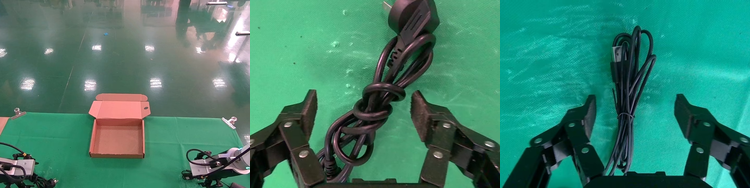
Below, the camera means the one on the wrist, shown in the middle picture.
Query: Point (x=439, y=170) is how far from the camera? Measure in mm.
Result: 87
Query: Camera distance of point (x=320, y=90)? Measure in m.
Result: 0.209
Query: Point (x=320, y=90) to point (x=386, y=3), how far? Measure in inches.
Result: 4.3
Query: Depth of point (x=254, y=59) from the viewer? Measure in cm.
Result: 20.5
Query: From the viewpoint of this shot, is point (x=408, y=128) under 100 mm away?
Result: no
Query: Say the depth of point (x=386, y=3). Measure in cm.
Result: 17.1
